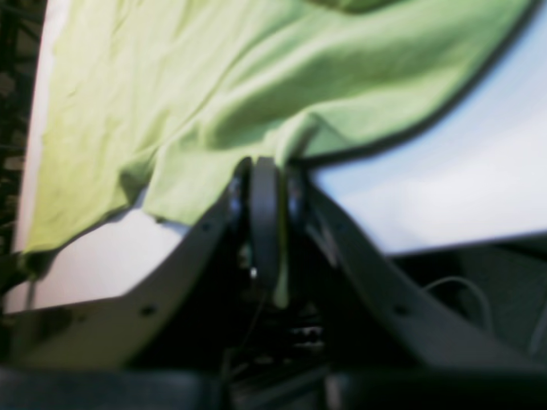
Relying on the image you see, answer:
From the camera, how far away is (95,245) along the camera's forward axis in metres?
0.292

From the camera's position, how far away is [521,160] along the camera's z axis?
0.279ft

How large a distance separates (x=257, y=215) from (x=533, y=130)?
0.080 m

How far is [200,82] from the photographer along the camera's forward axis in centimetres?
17.9

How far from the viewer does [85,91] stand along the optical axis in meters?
0.362

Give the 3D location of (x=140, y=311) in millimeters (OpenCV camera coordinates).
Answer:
(-24, 20, 58)

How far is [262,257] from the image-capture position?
9.3 centimetres

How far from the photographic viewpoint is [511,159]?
0.087 meters

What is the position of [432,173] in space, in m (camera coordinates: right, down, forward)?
(0.051, -0.010, 0.100)

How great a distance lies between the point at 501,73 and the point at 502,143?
0.070 ft

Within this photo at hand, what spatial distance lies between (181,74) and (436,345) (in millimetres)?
198

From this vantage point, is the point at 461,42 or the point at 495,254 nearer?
the point at 461,42

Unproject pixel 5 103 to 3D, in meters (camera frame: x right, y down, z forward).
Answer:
(-0.747, -0.282, 0.868)

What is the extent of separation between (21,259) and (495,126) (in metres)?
0.555

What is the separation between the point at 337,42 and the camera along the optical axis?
108 mm

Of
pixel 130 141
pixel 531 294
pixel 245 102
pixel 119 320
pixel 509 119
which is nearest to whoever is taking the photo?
pixel 119 320

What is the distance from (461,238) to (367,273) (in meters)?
0.043

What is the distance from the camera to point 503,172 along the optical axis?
0.087 metres

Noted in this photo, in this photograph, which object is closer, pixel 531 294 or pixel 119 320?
pixel 119 320

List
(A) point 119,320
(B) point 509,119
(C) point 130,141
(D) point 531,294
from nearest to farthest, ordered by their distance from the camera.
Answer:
1. (A) point 119,320
2. (B) point 509,119
3. (C) point 130,141
4. (D) point 531,294

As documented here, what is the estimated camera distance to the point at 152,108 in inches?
8.74

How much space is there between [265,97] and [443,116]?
66 mm

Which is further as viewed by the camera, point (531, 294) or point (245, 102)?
point (531, 294)
